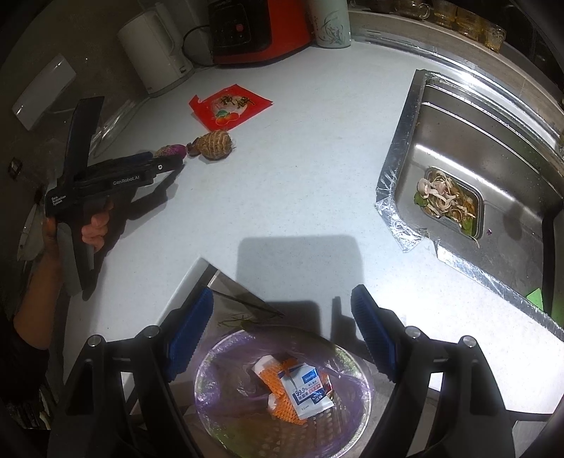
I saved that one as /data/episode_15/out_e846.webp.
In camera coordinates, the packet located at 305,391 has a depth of 12.9 inches.
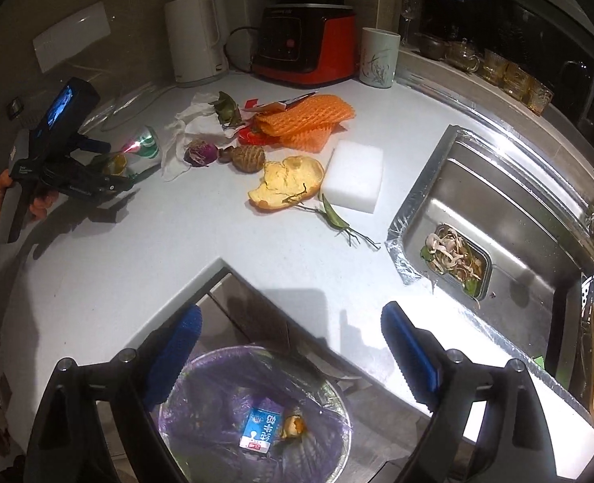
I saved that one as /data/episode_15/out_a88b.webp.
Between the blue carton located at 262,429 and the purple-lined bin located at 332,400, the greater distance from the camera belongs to the blue carton.
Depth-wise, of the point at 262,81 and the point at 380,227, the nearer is the point at 380,227.
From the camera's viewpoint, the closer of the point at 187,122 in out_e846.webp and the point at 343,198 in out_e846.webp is the point at 343,198 in out_e846.webp.
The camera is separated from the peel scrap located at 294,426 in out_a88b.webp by 16.2 inches.
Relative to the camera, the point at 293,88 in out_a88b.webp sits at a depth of 17.5 inches.
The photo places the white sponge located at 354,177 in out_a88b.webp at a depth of 10.0 inches.
